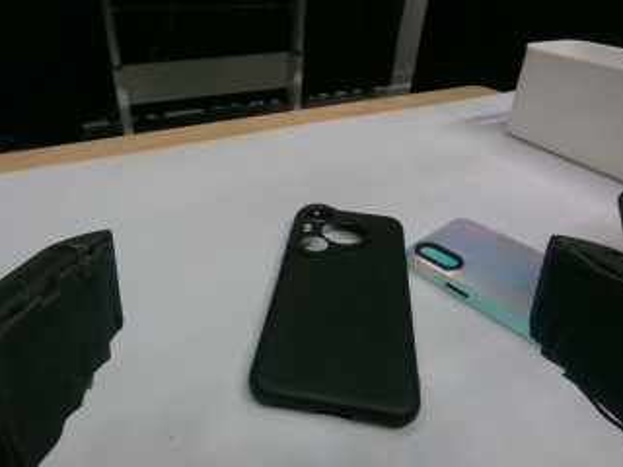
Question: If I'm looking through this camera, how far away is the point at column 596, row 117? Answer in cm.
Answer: Close to 41.1 cm.

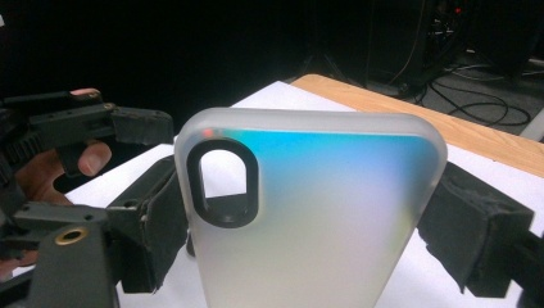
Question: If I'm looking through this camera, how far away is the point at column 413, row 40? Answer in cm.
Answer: Close to 130.9 cm.

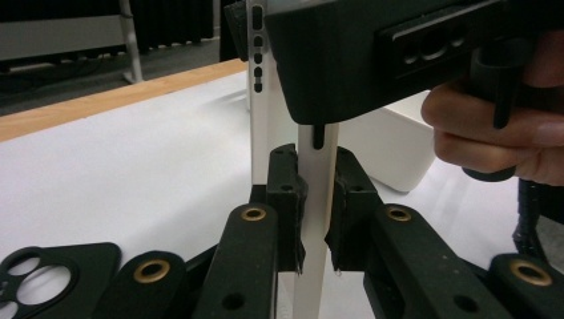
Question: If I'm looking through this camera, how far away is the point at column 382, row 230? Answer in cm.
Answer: Close to 6.7 cm.

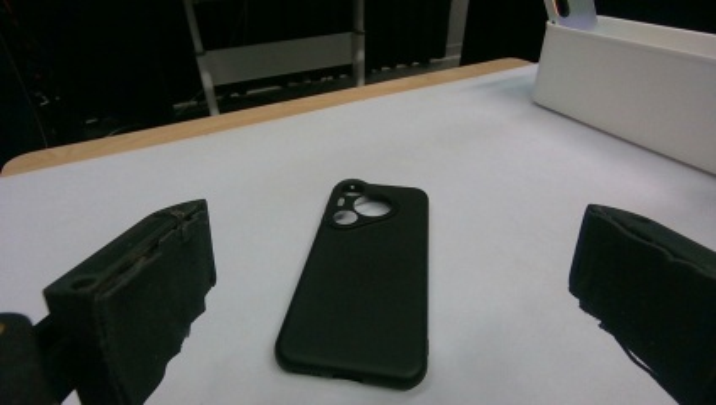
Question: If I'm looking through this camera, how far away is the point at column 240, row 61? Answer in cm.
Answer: Close to 163.7 cm.

